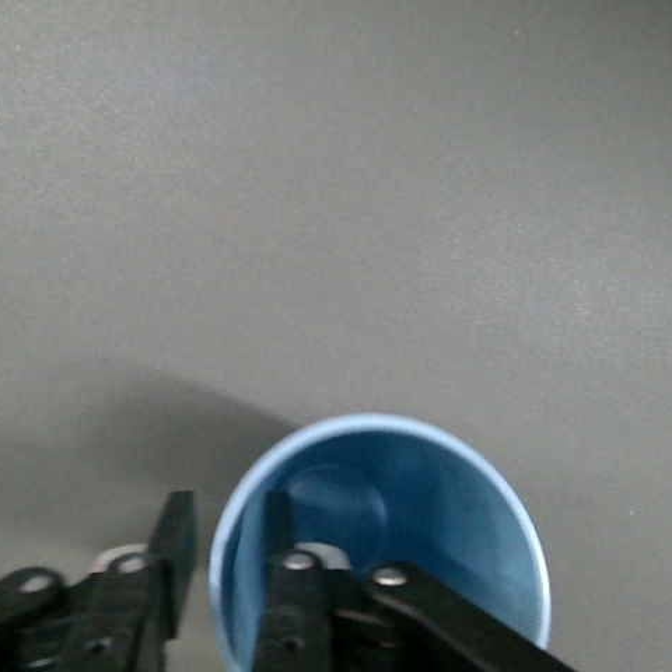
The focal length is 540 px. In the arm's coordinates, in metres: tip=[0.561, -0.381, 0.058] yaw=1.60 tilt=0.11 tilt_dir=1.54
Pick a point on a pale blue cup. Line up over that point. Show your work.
Pale blue cup: pixel (387, 489)
Where the gripper would land: (230, 547)
Gap right in the image ≈ 0.062 m
Gap up in the image ≈ 0.001 m
Image right, in the arm's axes = (cos(yaw), sin(yaw)) = (cos(1.60), sin(1.60)) = (-0.029, 1.000)
Image up, in the arm's axes = (-sin(yaw), cos(yaw)) = (-1.000, -0.029)
Move = gap right * image right + gap up * image up = 0.062 * (-0.029, 1.000) + 0.001 * (-1.000, -0.029) = (-0.003, 0.062) m
Target = tip + move = (0.561, -0.381) + (-0.003, 0.062) = (0.558, -0.319) m
Distance to move = sqrt((-0.003)^2 + 0.062^2) = 0.062 m
Already lined up (within 0.02 m)? 0.062 >= 0.02, so no
